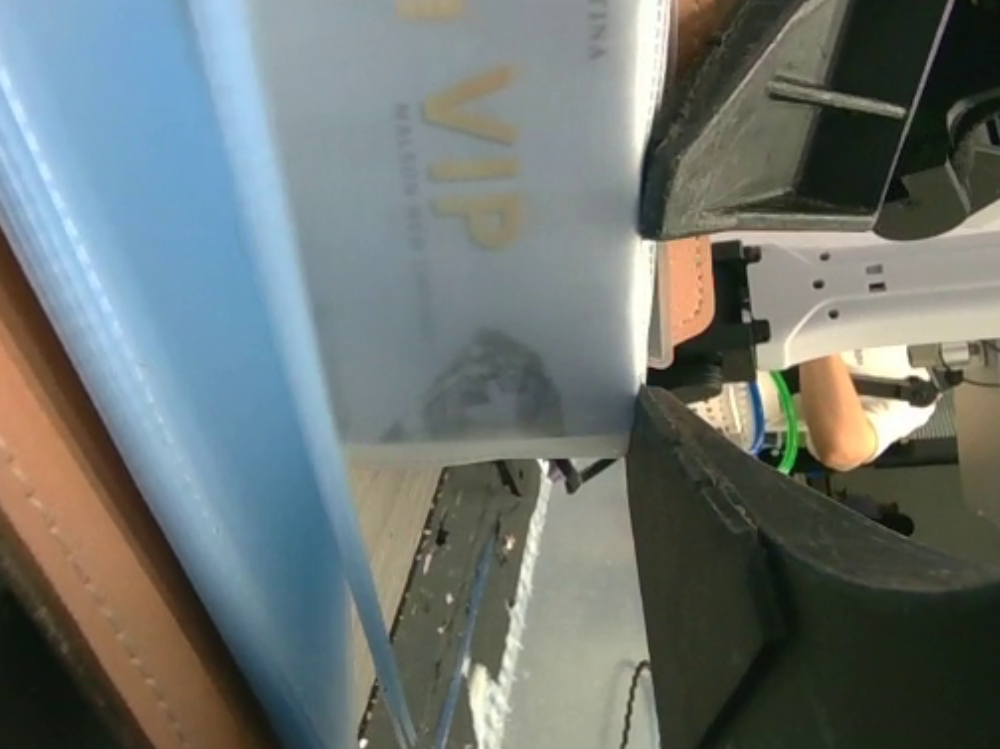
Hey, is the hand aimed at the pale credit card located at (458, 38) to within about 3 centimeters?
No

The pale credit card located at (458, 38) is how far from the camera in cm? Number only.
9.9

